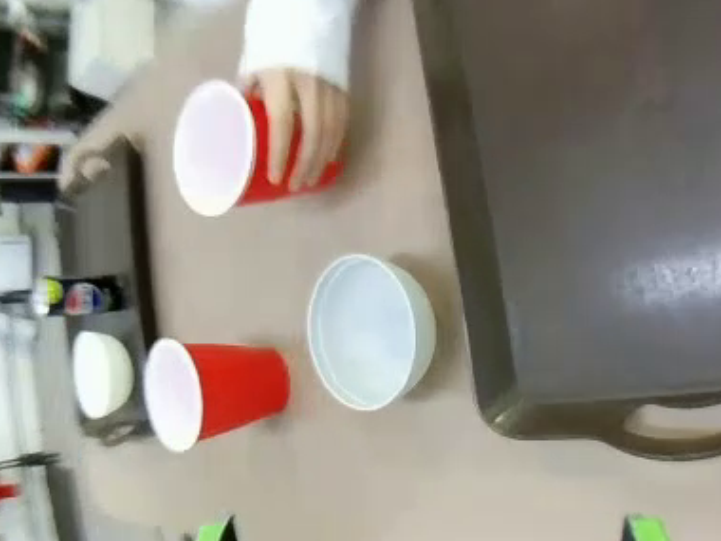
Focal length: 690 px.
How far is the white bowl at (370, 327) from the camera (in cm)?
51.3
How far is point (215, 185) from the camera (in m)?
0.528
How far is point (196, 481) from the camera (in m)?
0.782
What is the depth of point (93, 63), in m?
2.373
